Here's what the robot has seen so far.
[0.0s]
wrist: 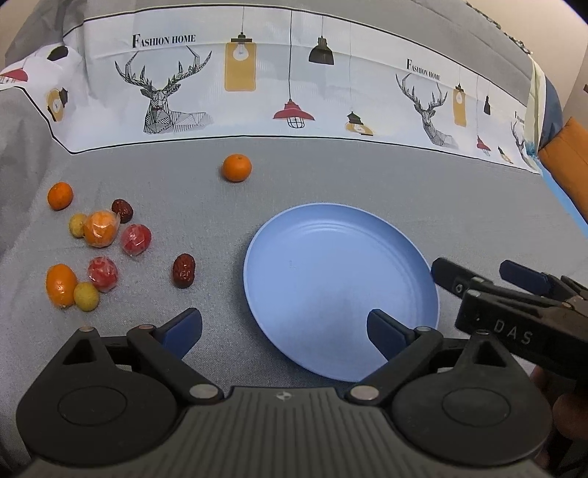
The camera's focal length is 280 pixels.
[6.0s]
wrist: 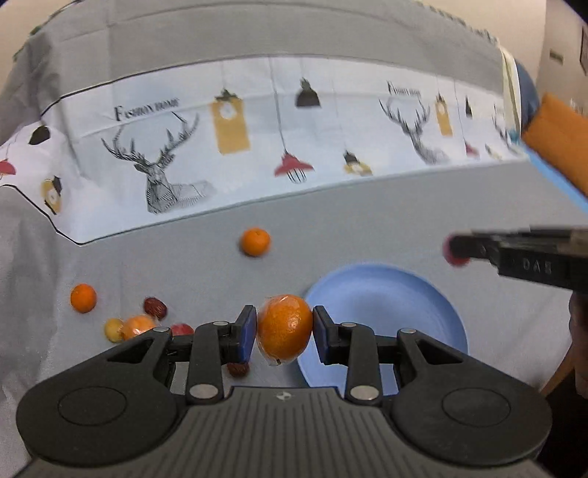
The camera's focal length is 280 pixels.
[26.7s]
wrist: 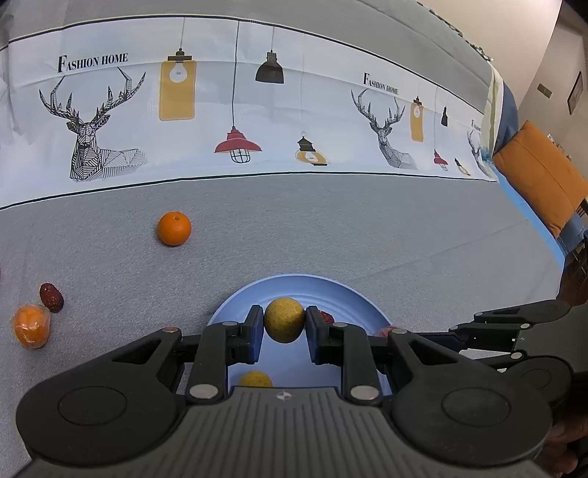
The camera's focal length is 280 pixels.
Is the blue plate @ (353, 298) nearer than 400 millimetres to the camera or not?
Yes
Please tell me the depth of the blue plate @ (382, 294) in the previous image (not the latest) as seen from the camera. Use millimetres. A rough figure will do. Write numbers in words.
Three hundred twenty millimetres
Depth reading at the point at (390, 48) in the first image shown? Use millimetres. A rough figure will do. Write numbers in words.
Four hundred ninety-two millimetres
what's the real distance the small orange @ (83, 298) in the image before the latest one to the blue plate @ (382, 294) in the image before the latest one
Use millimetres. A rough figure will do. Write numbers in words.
Three hundred seventy-five millimetres
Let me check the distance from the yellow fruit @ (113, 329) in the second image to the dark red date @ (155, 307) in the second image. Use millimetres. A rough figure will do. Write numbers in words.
Fifty-eight millimetres
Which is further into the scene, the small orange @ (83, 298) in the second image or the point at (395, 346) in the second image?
The small orange @ (83, 298) in the second image
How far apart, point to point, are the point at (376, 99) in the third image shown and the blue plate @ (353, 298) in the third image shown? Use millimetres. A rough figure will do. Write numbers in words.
Five hundred twenty millimetres
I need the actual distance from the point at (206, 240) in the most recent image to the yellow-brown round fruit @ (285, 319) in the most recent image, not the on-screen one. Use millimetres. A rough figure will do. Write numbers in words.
One hundred ninety-eight millimetres
